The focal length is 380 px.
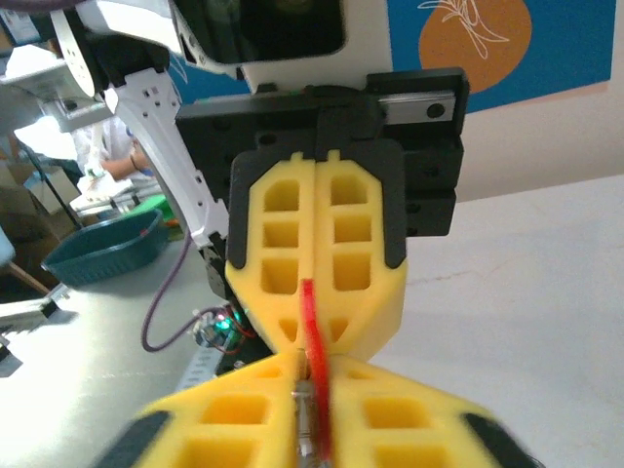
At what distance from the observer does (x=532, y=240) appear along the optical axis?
19.98 inches

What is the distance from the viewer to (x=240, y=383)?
2.91 inches

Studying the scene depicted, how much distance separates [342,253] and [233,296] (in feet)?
1.24

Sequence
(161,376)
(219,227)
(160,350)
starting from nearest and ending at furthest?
1. (219,227)
2. (161,376)
3. (160,350)

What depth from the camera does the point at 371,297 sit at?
99 millimetres

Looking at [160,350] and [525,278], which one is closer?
[525,278]

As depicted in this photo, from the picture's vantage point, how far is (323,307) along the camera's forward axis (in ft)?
0.33

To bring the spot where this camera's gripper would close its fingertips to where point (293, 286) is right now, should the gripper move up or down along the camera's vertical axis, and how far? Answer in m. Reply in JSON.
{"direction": "up", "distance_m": 0.019}

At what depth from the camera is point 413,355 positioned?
15.81 inches

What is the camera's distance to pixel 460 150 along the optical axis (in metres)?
0.14

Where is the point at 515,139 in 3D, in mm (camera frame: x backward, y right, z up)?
(-642, 346, 159)

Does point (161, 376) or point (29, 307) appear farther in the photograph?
point (29, 307)

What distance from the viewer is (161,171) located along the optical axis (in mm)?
413

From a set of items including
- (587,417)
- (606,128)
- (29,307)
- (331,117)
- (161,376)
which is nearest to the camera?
(331,117)

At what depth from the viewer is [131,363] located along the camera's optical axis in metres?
0.53

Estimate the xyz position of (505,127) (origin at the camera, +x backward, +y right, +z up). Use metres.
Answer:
(-0.634, 0.326, 0.178)

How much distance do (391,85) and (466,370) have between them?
0.32m

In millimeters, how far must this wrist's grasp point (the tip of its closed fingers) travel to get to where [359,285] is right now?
28

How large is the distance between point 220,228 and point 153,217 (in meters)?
0.56

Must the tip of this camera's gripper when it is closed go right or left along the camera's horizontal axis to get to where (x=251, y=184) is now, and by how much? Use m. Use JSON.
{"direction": "left", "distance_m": 0.019}

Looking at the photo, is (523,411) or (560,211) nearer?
(523,411)

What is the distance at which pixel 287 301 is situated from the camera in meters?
0.10

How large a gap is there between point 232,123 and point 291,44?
0.04 metres

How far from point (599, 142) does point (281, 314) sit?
0.73 m

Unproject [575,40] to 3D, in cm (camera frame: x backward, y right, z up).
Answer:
(-56.0, 39.2, 28.6)

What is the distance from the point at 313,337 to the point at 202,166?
8.7 cm

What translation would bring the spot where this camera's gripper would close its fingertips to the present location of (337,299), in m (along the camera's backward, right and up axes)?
(-0.006, 0.006, 0.017)
